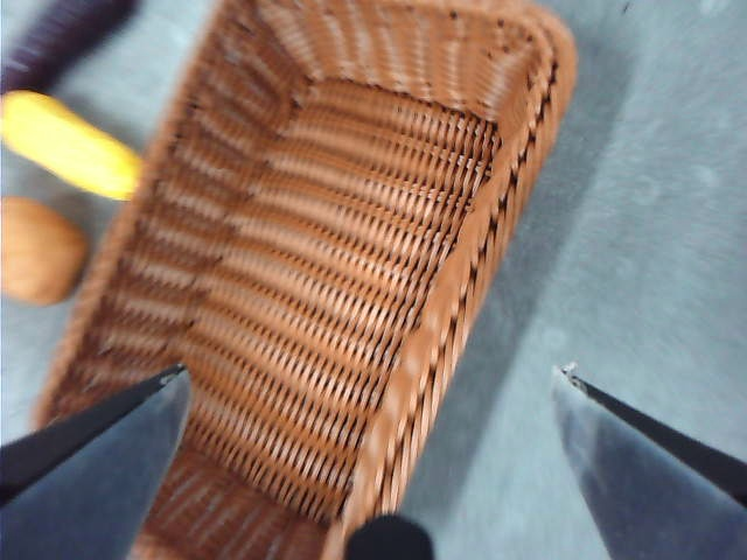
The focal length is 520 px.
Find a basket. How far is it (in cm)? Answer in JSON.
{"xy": [351, 258], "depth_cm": 28.3}
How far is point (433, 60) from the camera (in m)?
0.262
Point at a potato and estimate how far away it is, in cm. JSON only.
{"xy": [35, 247], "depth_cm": 31.4}
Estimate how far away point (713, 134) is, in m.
0.249
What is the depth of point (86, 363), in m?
0.271
